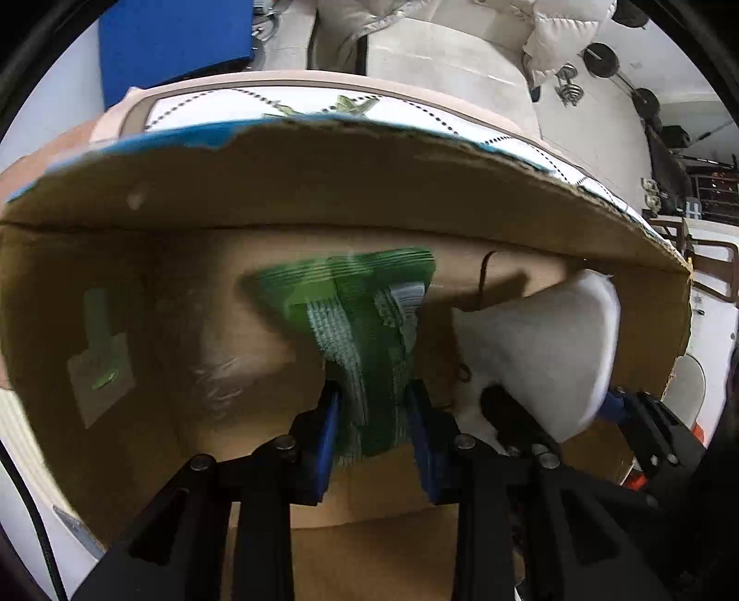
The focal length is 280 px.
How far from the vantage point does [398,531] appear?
0.626ft

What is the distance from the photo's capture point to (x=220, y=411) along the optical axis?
0.485 ft

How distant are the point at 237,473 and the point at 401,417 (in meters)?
0.076

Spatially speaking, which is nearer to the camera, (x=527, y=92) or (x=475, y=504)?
(x=475, y=504)

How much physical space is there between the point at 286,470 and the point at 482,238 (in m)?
0.159

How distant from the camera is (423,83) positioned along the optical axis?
1.302ft

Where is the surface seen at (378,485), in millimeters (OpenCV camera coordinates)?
(4, 134, 193)

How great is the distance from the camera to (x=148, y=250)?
113 mm

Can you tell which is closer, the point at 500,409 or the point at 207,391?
the point at 500,409

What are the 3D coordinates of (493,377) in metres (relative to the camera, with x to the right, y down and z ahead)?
(0.054, 0.028, 0.116)

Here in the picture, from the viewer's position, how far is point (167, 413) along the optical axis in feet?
0.442

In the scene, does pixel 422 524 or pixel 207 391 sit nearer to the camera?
pixel 207 391

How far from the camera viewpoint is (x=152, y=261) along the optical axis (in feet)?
0.383

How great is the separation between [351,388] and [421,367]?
0.076 m

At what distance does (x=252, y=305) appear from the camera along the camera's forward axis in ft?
0.455

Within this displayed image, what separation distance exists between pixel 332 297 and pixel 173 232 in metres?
0.096

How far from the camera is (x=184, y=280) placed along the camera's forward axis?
12.5 cm

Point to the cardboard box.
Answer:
[324,194]
